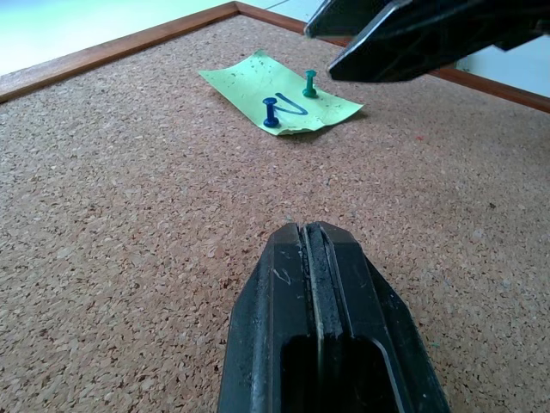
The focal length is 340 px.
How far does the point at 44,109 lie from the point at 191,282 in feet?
0.383

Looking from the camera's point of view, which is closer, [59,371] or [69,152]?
[59,371]

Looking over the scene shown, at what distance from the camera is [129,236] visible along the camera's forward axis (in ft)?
0.361

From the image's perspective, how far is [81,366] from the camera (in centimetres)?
8.2

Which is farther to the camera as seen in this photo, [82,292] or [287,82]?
[287,82]

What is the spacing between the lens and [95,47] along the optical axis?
0.645 ft

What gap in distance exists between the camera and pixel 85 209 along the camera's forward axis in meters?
0.116

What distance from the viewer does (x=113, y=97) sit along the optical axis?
16.5 centimetres

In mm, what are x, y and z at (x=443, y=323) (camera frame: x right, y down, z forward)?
(50, 34, 100)

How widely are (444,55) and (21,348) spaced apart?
0.152 meters

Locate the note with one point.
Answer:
(280, 95)

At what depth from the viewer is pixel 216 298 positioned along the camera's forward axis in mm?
98

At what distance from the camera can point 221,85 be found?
7.15 inches

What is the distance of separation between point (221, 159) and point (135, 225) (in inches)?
1.80

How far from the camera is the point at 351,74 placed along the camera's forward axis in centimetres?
13.5

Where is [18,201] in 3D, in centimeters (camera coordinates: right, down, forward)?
(-8.8, -0.2, 11.5)

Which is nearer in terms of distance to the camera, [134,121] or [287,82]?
[134,121]

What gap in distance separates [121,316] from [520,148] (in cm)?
19.7
